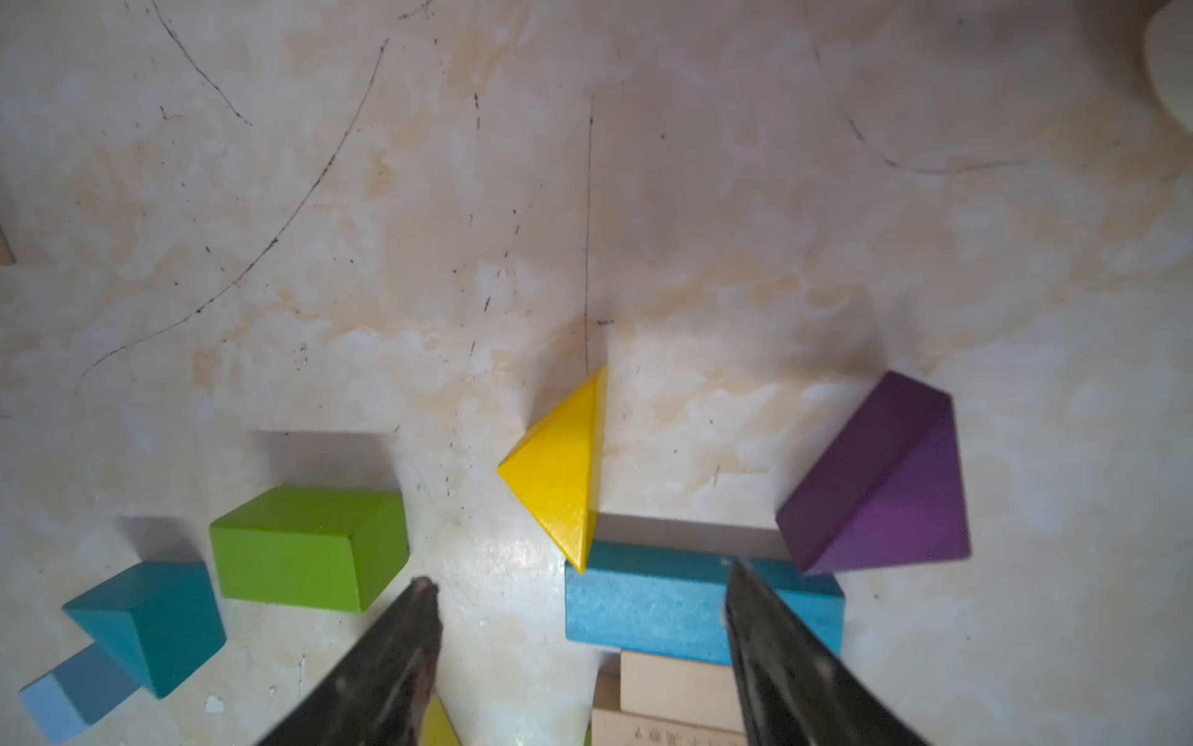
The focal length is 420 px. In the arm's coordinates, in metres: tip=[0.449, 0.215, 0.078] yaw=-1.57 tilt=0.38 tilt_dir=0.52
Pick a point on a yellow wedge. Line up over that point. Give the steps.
Yellow wedge: pixel (558, 475)
Spot straight below the gripper: (618, 486)
Gap right in the image: about -0.015 m
Gap up in the image: about 0.014 m
Image right, in the arm's axes = (cos(yaw), sin(yaw)) = (cos(-1.57), sin(-1.57)) = (0.001, -1.000)
Image up, in the arm's axes = (-sin(yaw), cos(yaw)) = (1.000, 0.001)
Move = gap right * image right + gap up * image up = -0.015 * (0.001, -1.000) + 0.014 * (1.000, 0.001) = (0.014, 0.015) m
Goal = tip + move = (0.449, 0.215) + (0.014, 0.015) = (0.463, 0.230) m
Distance to move = sqrt(0.014^2 + 0.015^2) = 0.021 m
Lined up before moving (within 0.02 m)? 0.021 >= 0.02, so no
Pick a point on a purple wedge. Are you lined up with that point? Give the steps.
Purple wedge: pixel (884, 490)
Spot straight below the gripper: (618, 486)
Gap right in the image: about 0.073 m
Gap up in the image: about 0.017 m
Image right, in the arm's axes = (cos(yaw), sin(yaw)) = (cos(-1.57), sin(-1.57)) = (0.001, -1.000)
Image up, in the arm's axes = (-sin(yaw), cos(yaw)) = (1.000, 0.001)
Move = gap right * image right + gap up * image up = 0.073 * (0.001, -1.000) + 0.017 * (1.000, 0.001) = (0.017, -0.073) m
Goal = tip + move = (0.449, 0.215) + (0.017, -0.073) = (0.466, 0.142) m
Distance to move = sqrt(0.017^2 + (-0.073)^2) = 0.075 m
Lined up (within 0.02 m)? 0.075 >= 0.02, so no
